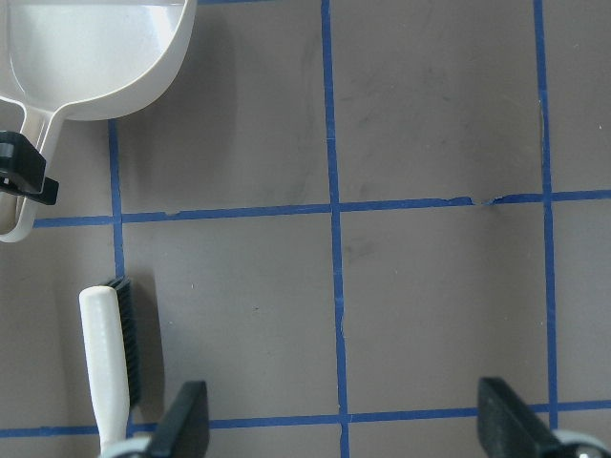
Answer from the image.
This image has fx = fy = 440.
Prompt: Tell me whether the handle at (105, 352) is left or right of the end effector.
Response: left

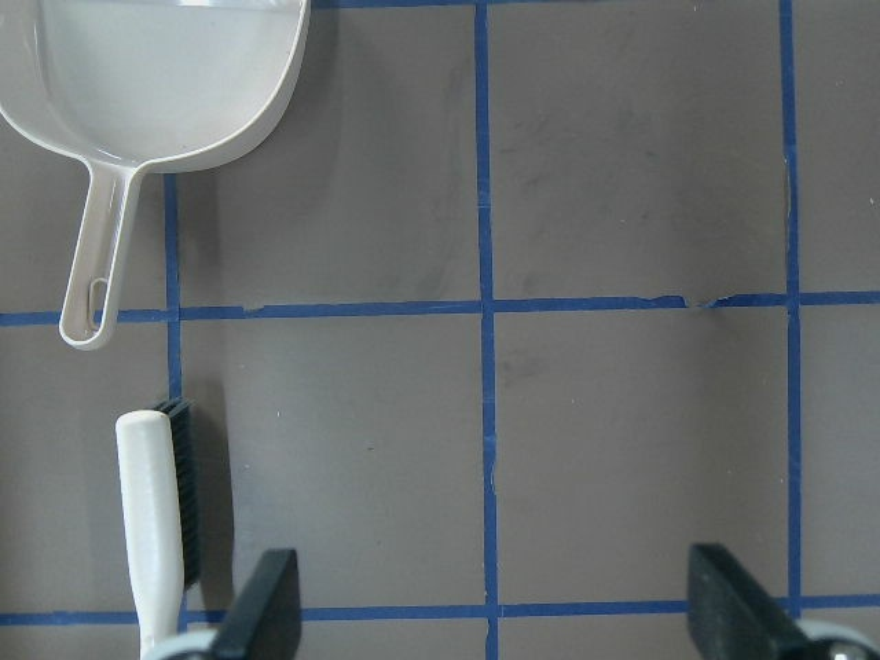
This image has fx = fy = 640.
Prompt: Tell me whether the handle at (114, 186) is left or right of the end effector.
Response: left

